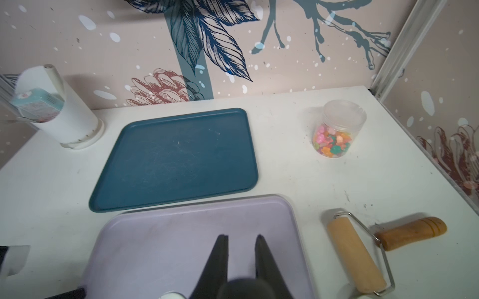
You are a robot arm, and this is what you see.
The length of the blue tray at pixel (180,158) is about 38.3 cm.
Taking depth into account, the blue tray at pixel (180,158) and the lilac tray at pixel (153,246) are 18.9 cm apart.
